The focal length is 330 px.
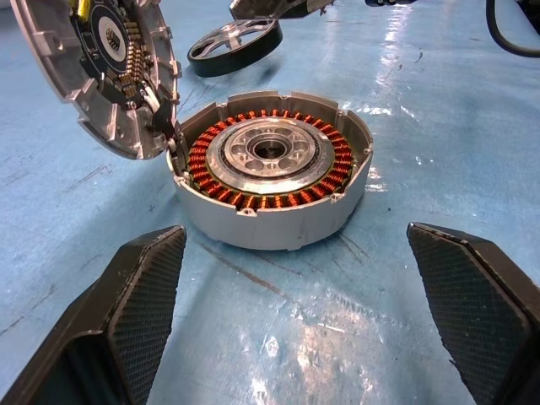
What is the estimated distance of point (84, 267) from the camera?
0.474 feet

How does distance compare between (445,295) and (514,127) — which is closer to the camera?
(445,295)

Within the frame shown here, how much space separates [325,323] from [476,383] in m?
0.055

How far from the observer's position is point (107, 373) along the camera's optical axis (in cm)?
6.2

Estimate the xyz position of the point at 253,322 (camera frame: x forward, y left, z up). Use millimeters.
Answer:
(123, 6, -42)

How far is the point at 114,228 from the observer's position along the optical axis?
0.160m

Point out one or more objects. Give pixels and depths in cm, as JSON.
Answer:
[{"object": "spoked rotor", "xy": [234, 47], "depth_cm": 26.6}]

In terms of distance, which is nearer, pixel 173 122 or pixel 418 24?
pixel 173 122

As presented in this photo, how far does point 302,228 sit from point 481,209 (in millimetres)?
96

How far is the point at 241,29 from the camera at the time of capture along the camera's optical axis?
0.283 meters

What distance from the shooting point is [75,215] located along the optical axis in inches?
6.57

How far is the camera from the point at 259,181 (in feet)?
0.464

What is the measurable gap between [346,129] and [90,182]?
14.3 cm

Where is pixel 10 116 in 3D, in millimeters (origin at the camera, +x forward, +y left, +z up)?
(237, 189, 68)

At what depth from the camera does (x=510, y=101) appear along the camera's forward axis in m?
0.235

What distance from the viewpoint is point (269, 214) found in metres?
0.122

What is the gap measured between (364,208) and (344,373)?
0.080 meters

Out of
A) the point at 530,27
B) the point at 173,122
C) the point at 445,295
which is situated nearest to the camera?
the point at 445,295
